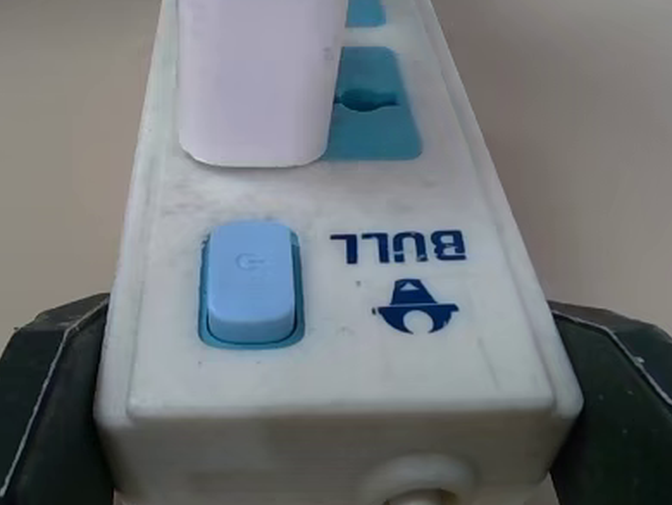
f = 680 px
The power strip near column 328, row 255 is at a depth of 0.09 m.
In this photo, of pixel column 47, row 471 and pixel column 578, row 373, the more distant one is pixel column 578, row 373.
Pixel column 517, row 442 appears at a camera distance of 0.08 m.
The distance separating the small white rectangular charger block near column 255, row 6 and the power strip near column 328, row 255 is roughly 0.03 m.
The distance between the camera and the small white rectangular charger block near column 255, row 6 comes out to 0.08 m.
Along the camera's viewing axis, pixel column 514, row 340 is 0.08 m out.
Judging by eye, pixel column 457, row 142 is 0.11 m from the camera.
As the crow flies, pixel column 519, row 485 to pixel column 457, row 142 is 0.05 m.
